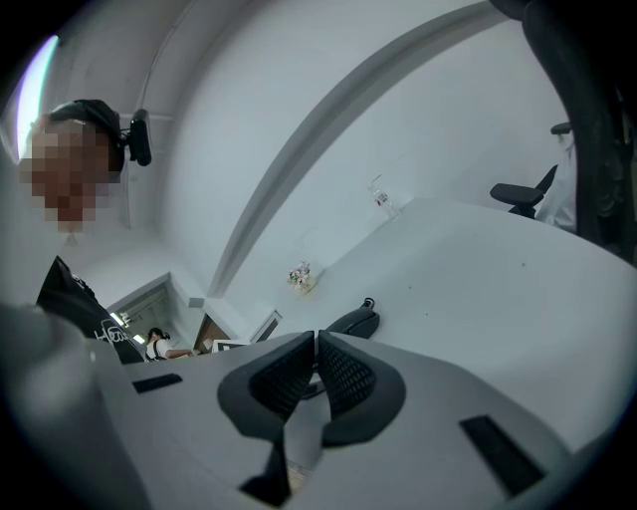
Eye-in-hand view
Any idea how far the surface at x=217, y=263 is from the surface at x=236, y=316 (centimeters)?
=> Approximately 86.0 cm.
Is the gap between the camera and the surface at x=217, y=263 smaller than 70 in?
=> Yes
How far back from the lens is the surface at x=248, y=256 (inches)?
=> 52.4 in.
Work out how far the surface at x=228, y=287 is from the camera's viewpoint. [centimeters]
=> Somewhere near 164.0 cm.
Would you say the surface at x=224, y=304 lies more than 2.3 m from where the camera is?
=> No
